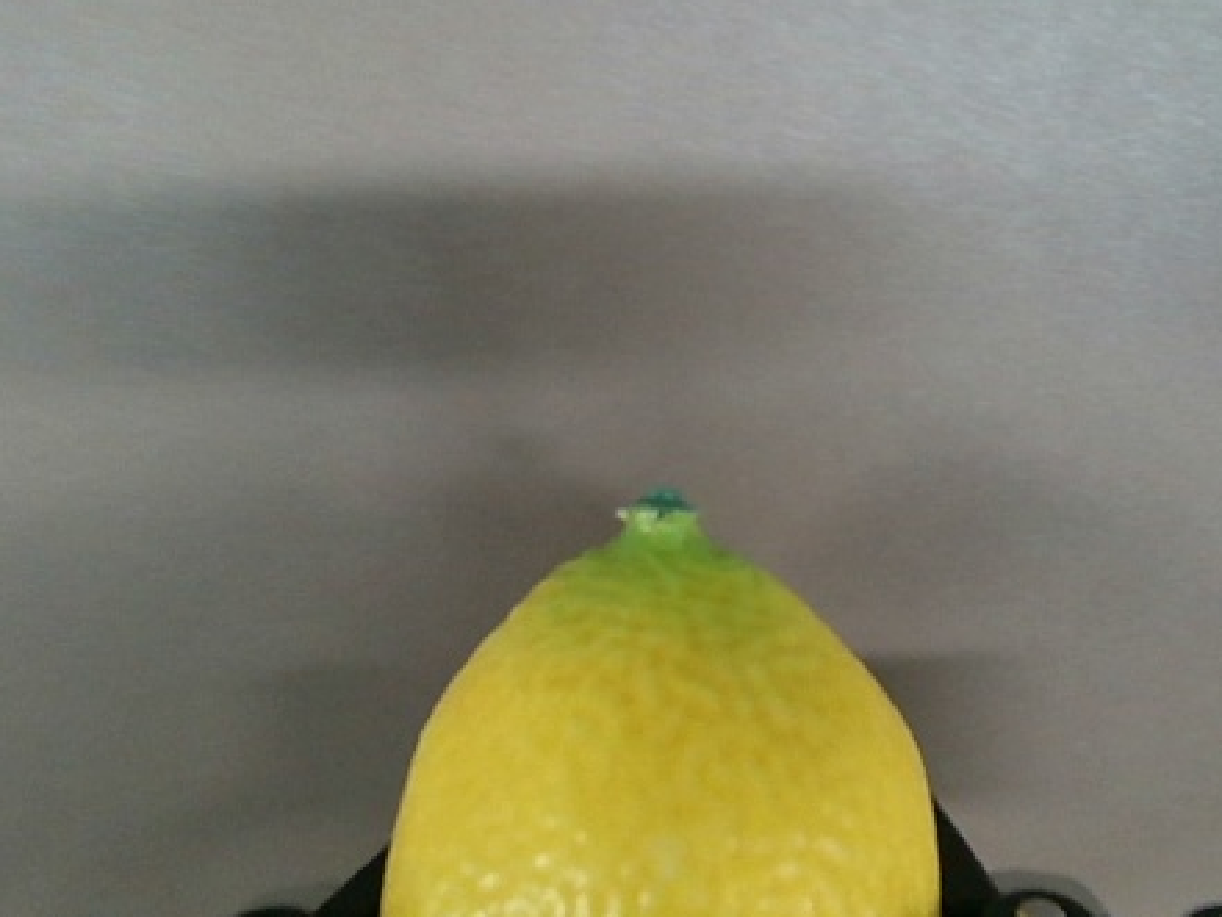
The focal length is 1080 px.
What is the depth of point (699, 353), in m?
0.173
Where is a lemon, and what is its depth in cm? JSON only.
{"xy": [663, 860], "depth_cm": 9.4}
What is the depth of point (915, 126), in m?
0.165
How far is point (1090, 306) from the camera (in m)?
0.171
